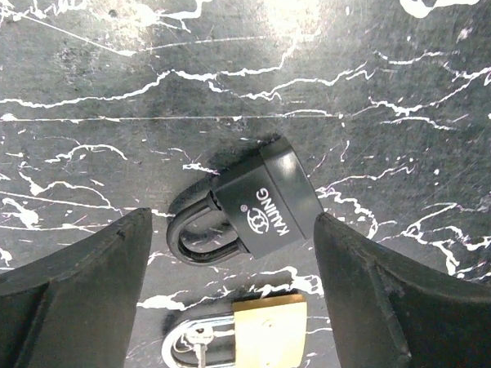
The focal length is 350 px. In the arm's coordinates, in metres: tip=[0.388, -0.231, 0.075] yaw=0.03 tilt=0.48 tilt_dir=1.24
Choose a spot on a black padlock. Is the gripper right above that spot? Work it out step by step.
Black padlock: pixel (261, 192)
Spot straight below the gripper: (219, 179)
Error right in the image ≈ 0.021 m
Error up in the image ≈ -0.006 m
Image right, in the arm's axes = (cos(yaw), sin(yaw)) = (cos(0.03), sin(0.03)) = (1.000, 0.030)
Image up, in the arm's axes = (-sin(yaw), cos(yaw)) = (-0.030, 1.000)
Move = error right × image right + error up × image up = 0.021 × (1.000, 0.030) + (-0.006) × (-0.030, 1.000) = (0.021, -0.005) m
Goal = tip + move = (0.388, -0.231) + (0.021, -0.005) = (0.409, -0.236) m
Length of the move = √(0.021² + (-0.005)²) = 0.022 m
Lined up (within 0.02 m)? 0.022 ≥ 0.02, so no
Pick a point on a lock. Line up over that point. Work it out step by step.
Lock: pixel (268, 319)
Spot straight below the gripper: (219, 179)
Error right in the image ≈ 0.032 m
Error up in the image ≈ -0.108 m
Image right, in the arm's axes = (cos(yaw), sin(yaw)) = (cos(0.03), sin(0.03)) = (1.000, 0.030)
Image up, in the arm's axes = (-sin(yaw), cos(yaw)) = (-0.030, 1.000)
Move = error right × image right + error up × image up = 0.032 × (1.000, 0.030) + (-0.108) × (-0.030, 1.000) = (0.035, -0.107) m
Goal = tip + move = (0.388, -0.231) + (0.035, -0.107) = (0.423, -0.338) m
Length of the move = √(0.035² + (-0.107)²) = 0.113 m
Lined up to begin with (within 0.02 m)? 0.113 ≥ 0.02, so no
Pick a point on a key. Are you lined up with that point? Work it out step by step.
Key: pixel (198, 335)
Spot straight below the gripper: (219, 179)
Error right in the image ≈ -0.015 m
Error up in the image ≈ -0.127 m
Image right, in the arm's axes = (cos(yaw), sin(yaw)) = (cos(0.03), sin(0.03)) = (1.000, 0.030)
Image up, in the arm's axes = (-sin(yaw), cos(yaw)) = (-0.030, 1.000)
Move = error right × image right + error up × image up = -0.015 × (1.000, 0.030) + (-0.127) × (-0.030, 1.000) = (-0.011, -0.127) m
Goal = tip + move = (0.388, -0.231) + (-0.011, -0.127) = (0.377, -0.358) m
Length of the move = √((-0.011)² + (-0.127)²) = 0.127 m
Lined up (within 0.02 m)? 0.127 ≥ 0.02, so no
